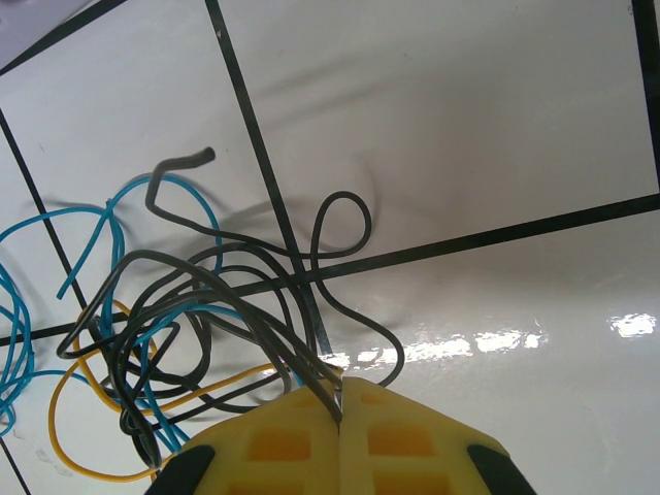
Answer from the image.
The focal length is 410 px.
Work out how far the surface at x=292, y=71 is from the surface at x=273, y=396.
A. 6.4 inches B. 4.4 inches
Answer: B.
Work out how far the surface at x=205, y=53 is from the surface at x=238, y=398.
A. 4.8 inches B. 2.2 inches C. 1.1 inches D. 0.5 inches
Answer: A.
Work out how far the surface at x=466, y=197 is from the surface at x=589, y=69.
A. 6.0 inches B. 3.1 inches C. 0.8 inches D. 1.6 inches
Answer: D.
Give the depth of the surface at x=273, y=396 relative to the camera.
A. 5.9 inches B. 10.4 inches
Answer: A.
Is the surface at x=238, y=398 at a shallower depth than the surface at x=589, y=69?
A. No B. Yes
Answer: A.
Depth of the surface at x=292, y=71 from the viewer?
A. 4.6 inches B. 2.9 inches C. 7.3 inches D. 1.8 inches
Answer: A.
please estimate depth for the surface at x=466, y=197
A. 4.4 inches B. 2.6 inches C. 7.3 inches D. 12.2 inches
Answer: A.
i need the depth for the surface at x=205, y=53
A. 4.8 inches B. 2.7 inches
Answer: A.
